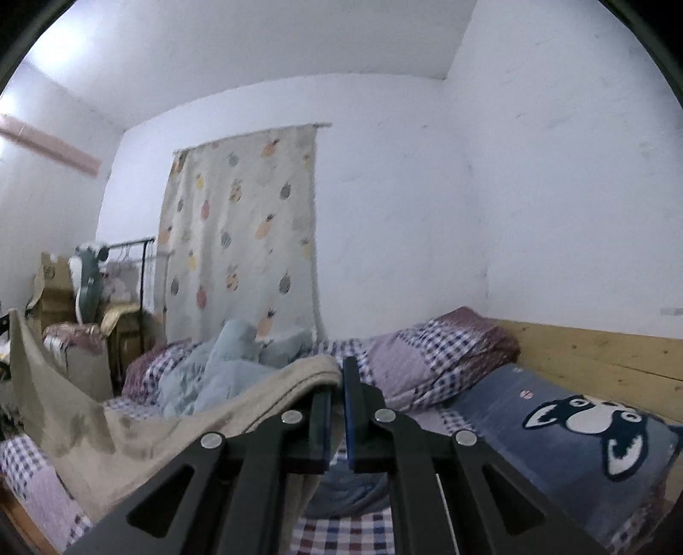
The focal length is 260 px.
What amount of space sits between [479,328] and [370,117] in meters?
1.583

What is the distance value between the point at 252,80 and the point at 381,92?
1.111 m

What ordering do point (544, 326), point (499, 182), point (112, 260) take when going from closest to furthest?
point (544, 326)
point (499, 182)
point (112, 260)

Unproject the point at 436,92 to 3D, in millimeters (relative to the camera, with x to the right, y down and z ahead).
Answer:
(830, -1695, 1566)

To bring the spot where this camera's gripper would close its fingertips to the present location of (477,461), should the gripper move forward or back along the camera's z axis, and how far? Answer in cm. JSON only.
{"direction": "back", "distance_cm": 7.5}

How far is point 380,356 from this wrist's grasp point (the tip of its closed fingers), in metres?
1.037

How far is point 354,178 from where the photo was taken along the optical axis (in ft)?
5.119

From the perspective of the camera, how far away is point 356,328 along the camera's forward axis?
152.5cm

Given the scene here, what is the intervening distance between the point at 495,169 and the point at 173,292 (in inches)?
88.44

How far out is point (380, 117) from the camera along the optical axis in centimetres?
157.0

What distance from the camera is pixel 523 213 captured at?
3.378 ft

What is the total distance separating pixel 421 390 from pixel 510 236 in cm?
95.1

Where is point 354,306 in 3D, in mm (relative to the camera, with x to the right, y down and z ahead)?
(101, 59, 1531)

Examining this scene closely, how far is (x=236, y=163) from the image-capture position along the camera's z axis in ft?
5.257

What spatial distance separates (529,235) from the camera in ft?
3.312

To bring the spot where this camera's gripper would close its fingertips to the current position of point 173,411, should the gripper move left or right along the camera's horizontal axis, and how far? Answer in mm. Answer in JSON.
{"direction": "left", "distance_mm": 616}

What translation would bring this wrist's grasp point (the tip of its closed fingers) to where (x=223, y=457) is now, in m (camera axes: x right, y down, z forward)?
(-0.034, 0.010, -0.068)

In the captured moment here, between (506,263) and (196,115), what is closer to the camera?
(506,263)

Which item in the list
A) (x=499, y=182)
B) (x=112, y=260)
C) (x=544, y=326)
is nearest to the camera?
(x=544, y=326)

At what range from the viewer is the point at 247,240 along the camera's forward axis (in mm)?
1579

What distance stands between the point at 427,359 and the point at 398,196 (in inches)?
40.55

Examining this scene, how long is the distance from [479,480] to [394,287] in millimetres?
1509

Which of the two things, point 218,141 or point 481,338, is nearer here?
point 481,338

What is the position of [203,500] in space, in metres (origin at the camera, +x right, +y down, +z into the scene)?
(-0.033, 0.050, 0.043)

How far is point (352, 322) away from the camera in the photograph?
1.528 metres

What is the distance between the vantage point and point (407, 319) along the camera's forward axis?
1510 millimetres

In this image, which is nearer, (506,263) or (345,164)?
(506,263)
